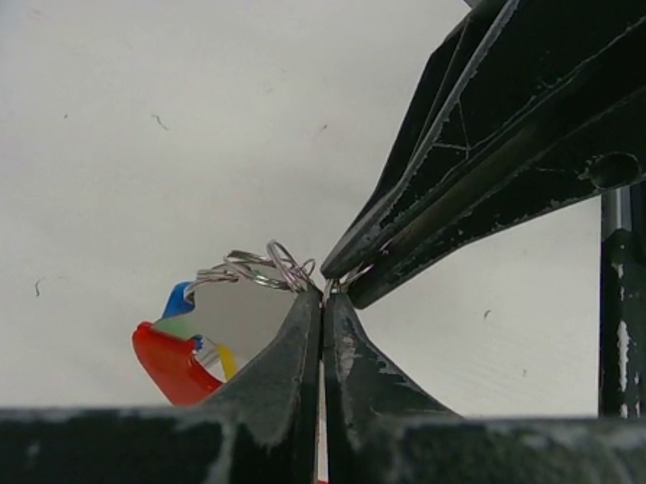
Prompt: In terms of distance to the camera, which is greater: the spot at (633, 68) or the spot at (9, 13)?
Response: The spot at (9, 13).

Prompt: How much distance separates the camera from the spot at (164, 5)? Answer in m.
Response: 0.437 meters.

Prompt: Verify: the spot at (581, 334) has smaller depth from the camera than the spot at (275, 20).
Response: Yes.

Prompt: How far away does the spot at (25, 208) sit from the point where this was shot? Answer in m.
Response: 0.316 meters.

Prompt: how far away is the spot at (610, 337) from the camera in this shot
Answer in m.
Response: 0.339 meters.

Prompt: Tell me how far it is between the spot at (25, 208) and the spot at (581, 334). Answer in m.
Response: 0.330 meters.

